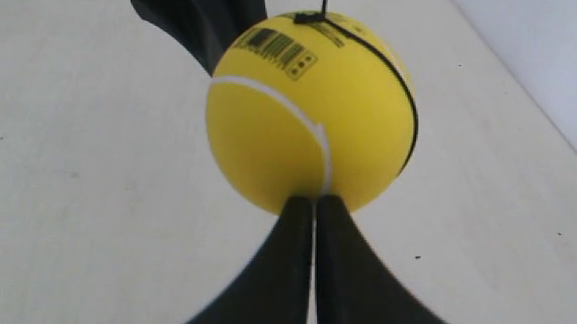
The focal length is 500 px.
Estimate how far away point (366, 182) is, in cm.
11.7
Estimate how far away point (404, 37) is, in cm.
45.4
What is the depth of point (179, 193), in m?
0.281
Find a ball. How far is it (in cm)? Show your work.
Location: (313, 113)
Edge pixels: (309, 23), (313, 199)
Size in the image = √((313 - 309)² + (199 - 23)²) = 176 px
True size ≈ 4.2 cm
Distance from the camera = focal length · true size / size in the image = 500 · 4.2 / 176 = 11.9 cm
